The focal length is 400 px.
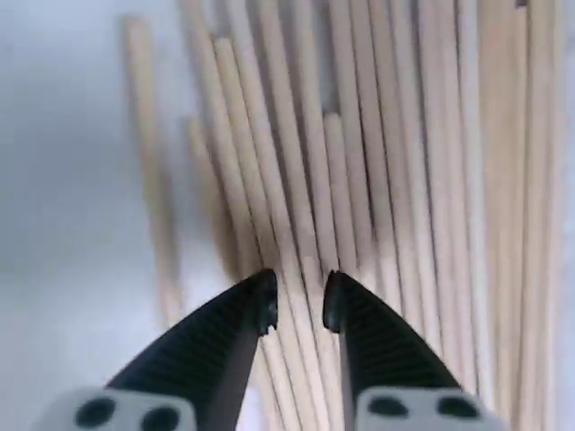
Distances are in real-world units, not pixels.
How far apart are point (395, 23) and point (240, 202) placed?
2.99 inches

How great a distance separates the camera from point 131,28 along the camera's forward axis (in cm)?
12.4

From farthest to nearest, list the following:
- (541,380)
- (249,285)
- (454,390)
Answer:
(541,380), (249,285), (454,390)

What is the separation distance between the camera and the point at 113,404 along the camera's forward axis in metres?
0.076

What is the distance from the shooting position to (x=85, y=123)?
13.0 centimetres

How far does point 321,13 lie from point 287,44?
0.015m

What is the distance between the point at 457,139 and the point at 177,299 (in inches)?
4.49

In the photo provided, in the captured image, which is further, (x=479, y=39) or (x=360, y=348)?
(x=479, y=39)

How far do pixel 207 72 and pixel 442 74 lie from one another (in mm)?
75

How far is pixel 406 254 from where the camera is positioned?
151 millimetres

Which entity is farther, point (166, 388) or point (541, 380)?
point (541, 380)

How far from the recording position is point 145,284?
145 millimetres

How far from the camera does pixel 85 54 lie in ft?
0.406

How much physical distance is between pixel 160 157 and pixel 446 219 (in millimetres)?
103

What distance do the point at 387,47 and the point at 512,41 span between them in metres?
0.041

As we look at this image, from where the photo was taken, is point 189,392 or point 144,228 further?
point 144,228

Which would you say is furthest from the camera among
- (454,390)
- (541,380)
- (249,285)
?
(541,380)

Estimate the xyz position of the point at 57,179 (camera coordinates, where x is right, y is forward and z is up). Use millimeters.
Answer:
(-78, 133, 12)

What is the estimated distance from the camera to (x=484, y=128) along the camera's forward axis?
0.141 meters

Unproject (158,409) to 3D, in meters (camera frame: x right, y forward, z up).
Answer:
(-0.025, 0.074, -0.035)

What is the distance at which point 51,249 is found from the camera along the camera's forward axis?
5.44 inches

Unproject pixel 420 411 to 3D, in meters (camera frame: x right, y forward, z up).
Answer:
(0.023, 0.074, -0.036)

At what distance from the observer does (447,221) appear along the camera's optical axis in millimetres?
148
